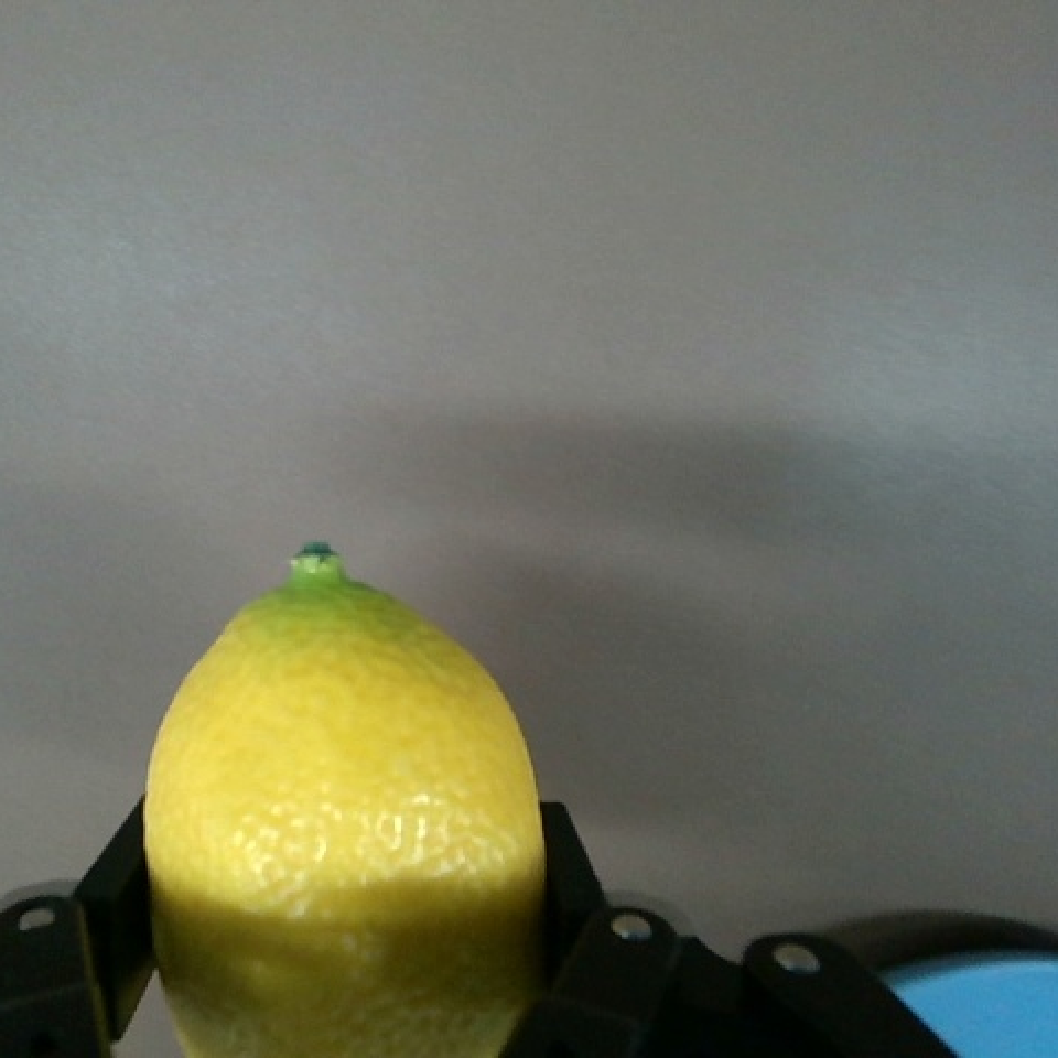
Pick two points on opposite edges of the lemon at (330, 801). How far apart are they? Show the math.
Physical span ~ 5.8 cm
Endpoints: (146, 801), (536, 801)
Span in the image = 536 - 146 = 390 px
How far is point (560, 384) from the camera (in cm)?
26.0
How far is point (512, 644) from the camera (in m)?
0.275
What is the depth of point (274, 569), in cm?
27.3
